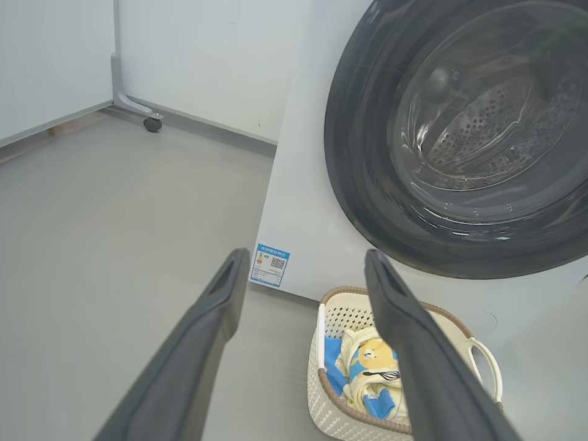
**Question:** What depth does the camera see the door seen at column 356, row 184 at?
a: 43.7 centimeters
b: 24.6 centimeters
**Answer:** a

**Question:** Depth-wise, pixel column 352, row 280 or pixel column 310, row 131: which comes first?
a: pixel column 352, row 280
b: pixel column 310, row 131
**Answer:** b

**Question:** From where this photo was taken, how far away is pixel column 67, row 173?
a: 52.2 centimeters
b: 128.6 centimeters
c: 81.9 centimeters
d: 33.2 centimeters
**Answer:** c

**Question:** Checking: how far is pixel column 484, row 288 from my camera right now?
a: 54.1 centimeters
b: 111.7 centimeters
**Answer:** a

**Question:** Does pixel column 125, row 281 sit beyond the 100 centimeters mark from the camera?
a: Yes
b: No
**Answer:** b

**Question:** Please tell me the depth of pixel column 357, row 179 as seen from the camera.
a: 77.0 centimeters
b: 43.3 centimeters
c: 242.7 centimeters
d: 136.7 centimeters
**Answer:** b

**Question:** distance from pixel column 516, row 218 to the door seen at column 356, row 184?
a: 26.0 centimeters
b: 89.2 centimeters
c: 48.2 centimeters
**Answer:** a

